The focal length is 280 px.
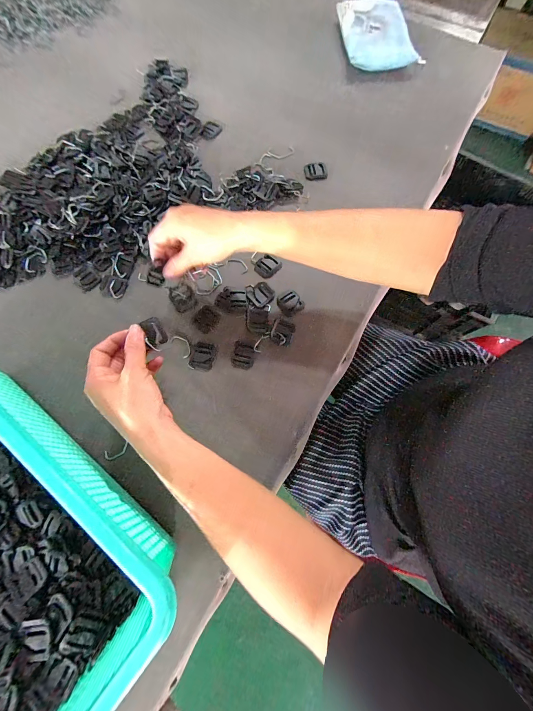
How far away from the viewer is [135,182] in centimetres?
42.6

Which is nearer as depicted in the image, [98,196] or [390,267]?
[390,267]

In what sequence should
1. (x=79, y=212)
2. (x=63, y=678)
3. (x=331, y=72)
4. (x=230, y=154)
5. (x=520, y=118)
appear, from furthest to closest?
1. (x=520, y=118)
2. (x=331, y=72)
3. (x=230, y=154)
4. (x=79, y=212)
5. (x=63, y=678)

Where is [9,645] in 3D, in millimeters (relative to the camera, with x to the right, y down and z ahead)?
(-240, 270, 257)

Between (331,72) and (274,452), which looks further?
(331,72)

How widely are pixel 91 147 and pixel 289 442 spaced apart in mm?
540

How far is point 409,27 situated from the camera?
1.603 feet

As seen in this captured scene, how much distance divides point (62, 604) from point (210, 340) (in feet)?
1.01

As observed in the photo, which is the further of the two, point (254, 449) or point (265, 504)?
point (254, 449)

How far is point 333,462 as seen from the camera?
0.43 metres

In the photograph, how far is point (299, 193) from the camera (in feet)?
1.40

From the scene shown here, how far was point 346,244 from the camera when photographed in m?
0.28

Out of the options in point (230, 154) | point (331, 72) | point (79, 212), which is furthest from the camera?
point (331, 72)

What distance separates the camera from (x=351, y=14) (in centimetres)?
49.5

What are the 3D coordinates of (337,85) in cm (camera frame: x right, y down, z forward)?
(13.0, -49.8, 50.8)

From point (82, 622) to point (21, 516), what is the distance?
12.5cm

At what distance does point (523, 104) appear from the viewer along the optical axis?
1090 mm

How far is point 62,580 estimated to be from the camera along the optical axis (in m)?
0.28

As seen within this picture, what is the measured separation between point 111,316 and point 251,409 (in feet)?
0.83

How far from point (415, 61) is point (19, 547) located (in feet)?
2.99

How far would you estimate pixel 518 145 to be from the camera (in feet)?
3.72

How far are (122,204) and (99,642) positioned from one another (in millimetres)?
522

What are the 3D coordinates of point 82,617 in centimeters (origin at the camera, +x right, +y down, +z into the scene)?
(-17.6, 25.1, 26.4)
